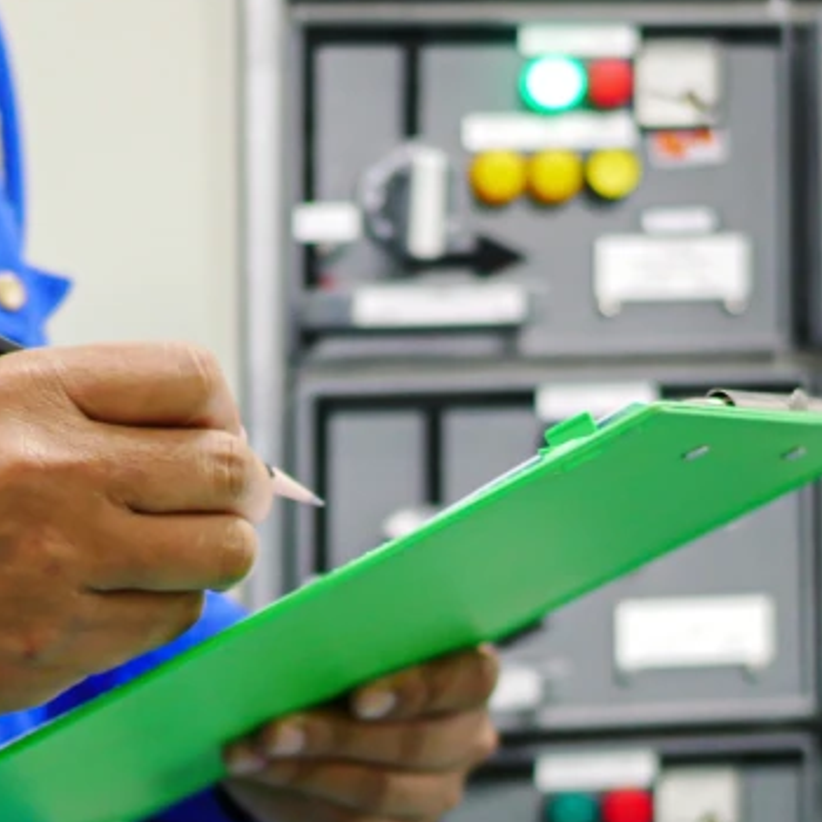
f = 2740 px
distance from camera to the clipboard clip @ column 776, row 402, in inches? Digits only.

26.9

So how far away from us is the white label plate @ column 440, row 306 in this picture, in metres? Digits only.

1.305

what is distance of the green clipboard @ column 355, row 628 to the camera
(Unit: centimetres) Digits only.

73.6

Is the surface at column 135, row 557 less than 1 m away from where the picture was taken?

yes

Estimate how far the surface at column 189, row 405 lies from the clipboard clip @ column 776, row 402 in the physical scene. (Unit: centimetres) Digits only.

14.9

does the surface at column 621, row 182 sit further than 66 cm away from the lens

yes

